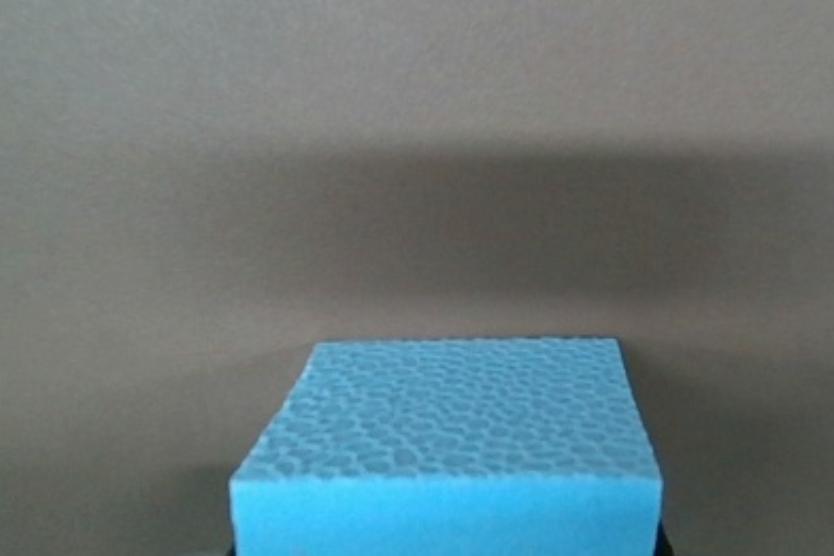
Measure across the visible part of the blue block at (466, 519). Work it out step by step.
Physical size ≈ 5.7 cm
Edges: (232, 519), (658, 519)
Apparent size = 658 - 232 = 426 px
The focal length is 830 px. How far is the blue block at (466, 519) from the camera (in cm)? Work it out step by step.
Distance = focal length × physical size / apparent size = 830 × 5.7 / 426 = 11.1 cm
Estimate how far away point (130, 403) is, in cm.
15.1
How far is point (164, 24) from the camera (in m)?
0.138
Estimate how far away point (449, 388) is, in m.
0.134
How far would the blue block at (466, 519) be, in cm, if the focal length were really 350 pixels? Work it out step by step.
Distance = focal length × physical size / apparent size = 350 × 5.7 / 426 = 4.7 cm
